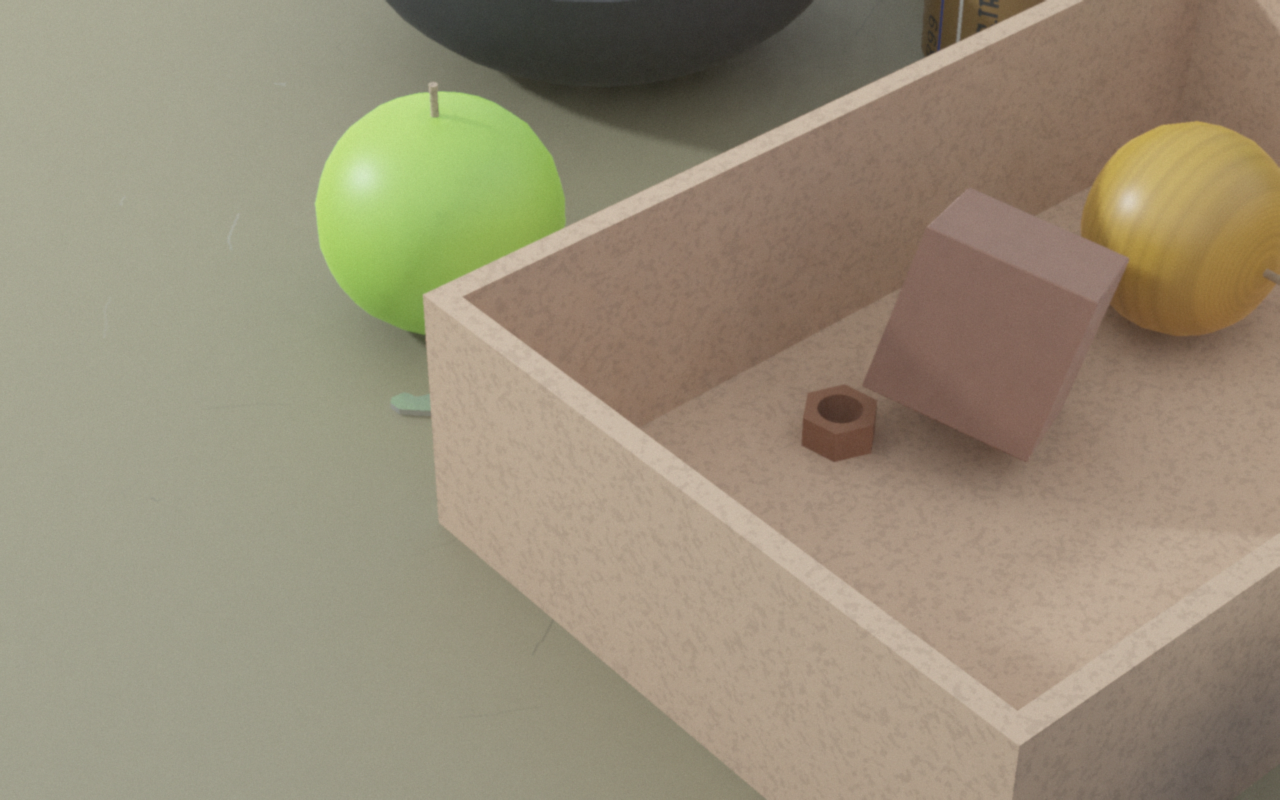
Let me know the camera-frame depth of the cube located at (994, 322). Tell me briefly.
25.1 inches.
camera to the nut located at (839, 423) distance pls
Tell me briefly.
Somewhere near 26.2 inches.
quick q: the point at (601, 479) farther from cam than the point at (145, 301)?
No
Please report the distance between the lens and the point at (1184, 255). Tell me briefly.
26.6 inches or so.
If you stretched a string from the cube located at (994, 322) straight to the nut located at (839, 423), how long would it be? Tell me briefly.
It comes to 2.2 inches.
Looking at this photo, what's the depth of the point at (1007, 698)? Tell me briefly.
That's 23.6 inches.
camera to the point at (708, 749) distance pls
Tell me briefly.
The point at (708, 749) sits about 23.2 inches away.
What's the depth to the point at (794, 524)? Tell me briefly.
Approximately 25.6 inches.
